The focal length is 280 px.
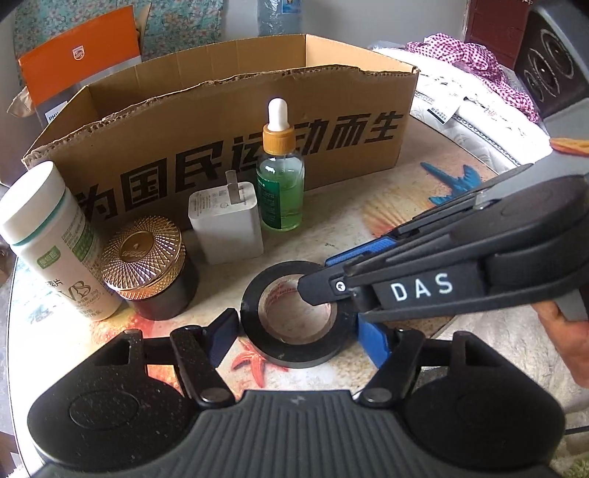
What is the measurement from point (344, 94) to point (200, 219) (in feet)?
0.447

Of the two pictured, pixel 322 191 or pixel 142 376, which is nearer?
pixel 142 376

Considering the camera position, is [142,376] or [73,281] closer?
[142,376]

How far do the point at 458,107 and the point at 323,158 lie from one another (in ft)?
1.322

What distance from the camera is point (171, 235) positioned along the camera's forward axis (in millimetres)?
154

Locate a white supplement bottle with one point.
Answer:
(55, 242)

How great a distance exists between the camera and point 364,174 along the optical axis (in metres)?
0.261

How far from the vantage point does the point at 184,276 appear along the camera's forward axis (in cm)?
16.0

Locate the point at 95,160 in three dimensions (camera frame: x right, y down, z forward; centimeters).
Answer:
(-12.6, -5.7, 13.1)

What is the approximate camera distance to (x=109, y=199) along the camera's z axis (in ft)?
0.511

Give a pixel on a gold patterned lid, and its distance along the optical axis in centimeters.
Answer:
[147,265], 13.9 centimeters

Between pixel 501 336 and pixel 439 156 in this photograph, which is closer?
pixel 501 336

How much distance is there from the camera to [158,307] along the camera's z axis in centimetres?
15.4

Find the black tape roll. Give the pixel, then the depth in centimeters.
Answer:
[294,353], 14.0 centimeters

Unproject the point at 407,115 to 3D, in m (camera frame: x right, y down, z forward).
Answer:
(0.105, -0.128, 0.221)

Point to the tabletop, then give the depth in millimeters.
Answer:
(368, 220), 223 millimeters

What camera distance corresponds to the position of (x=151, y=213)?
0.184 metres

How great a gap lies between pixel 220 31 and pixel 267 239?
5.536 ft

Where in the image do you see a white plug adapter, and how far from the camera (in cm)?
[226, 224], 16.5 cm

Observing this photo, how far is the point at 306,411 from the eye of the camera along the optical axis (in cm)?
5.5

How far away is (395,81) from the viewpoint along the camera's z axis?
0.184 meters

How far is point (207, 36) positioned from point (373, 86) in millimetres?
1627

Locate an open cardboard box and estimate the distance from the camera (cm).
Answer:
(220, 121), 15.7 cm
